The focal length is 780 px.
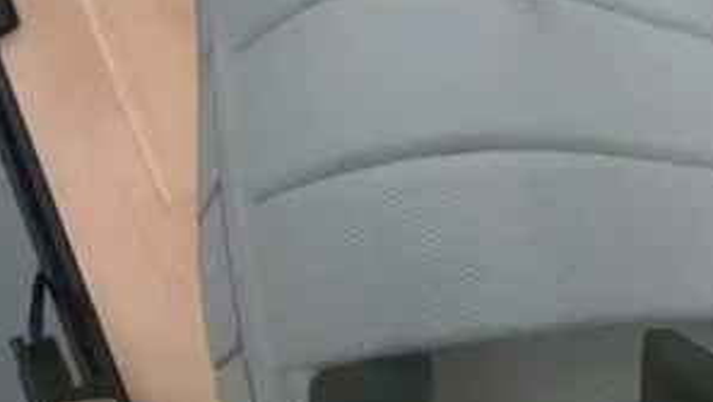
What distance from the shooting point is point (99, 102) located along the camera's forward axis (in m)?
0.44

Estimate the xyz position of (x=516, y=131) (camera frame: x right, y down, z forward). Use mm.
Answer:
(22, -9, 103)

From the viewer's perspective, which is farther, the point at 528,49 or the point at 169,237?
the point at 169,237

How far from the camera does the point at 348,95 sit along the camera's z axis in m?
0.10

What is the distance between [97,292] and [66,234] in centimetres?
3.9

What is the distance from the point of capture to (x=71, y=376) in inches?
15.47

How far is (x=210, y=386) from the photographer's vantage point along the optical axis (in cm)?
38.3

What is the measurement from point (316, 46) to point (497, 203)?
0.107 ft

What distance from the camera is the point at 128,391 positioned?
40.0cm

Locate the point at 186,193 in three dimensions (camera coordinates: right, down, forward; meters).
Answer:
(-0.083, -0.003, 0.409)

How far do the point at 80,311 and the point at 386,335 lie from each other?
35.4 centimetres

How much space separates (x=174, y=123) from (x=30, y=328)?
121 millimetres

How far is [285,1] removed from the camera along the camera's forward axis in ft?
0.37

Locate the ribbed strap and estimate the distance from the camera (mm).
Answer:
(504, 121), 103 mm

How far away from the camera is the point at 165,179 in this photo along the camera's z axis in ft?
1.36

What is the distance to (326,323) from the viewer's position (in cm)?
10.2

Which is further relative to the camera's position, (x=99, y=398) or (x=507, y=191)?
(x=99, y=398)
